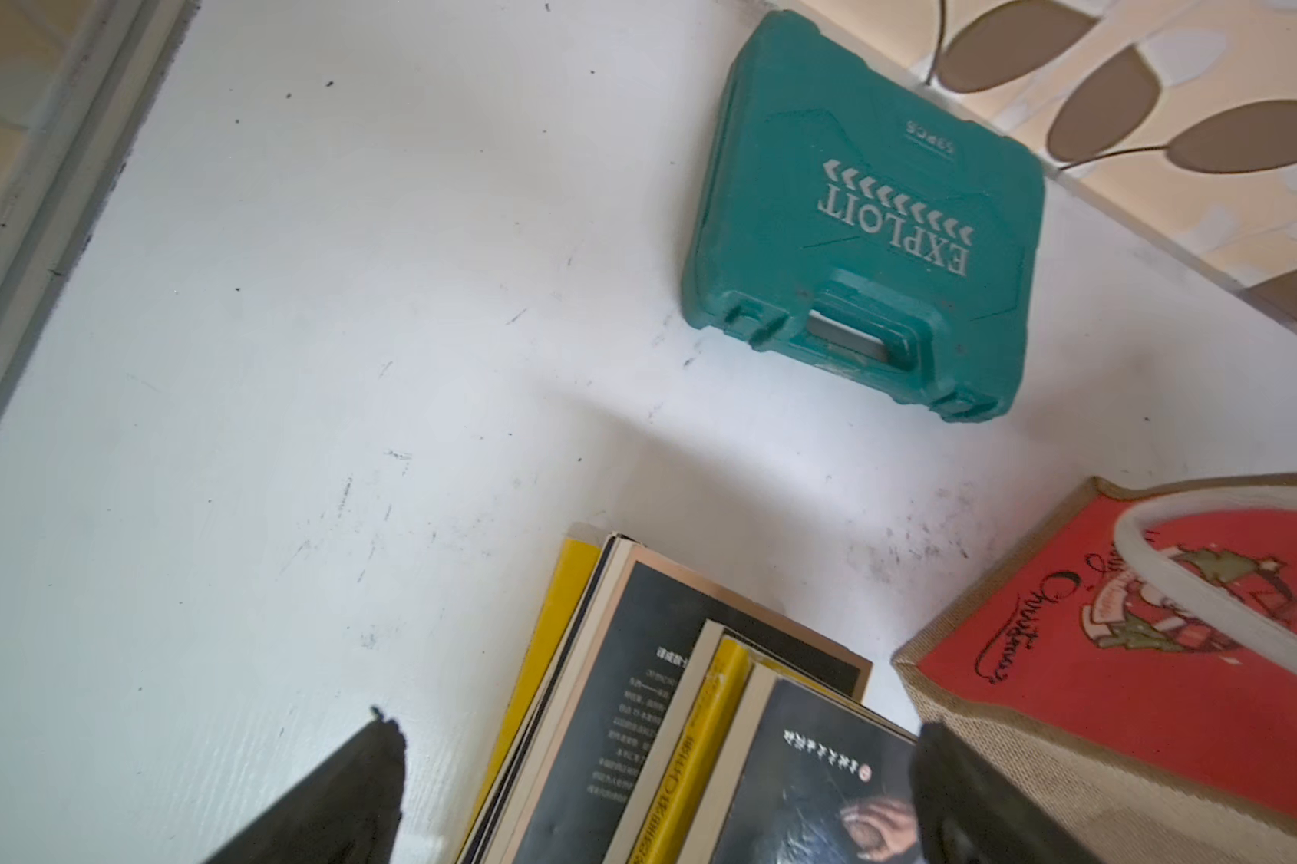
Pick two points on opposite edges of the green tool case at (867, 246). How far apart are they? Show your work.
True span ~ 18.6 cm
Edges: (823, 367), (922, 99)
Span in pixels = sqrt((922 - 823)**2 + (367 - 99)**2) = 286 px
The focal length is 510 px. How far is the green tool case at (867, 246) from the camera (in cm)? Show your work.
Depth = focal length * true span / span in pixels = 510 * 18.6 / 286 = 33.2 cm
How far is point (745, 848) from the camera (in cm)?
17.6
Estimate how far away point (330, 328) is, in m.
0.285
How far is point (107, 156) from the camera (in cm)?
26.9
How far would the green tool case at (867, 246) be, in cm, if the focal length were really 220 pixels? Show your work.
Depth = focal length * true span / span in pixels = 220 * 18.6 / 286 = 14.3 cm
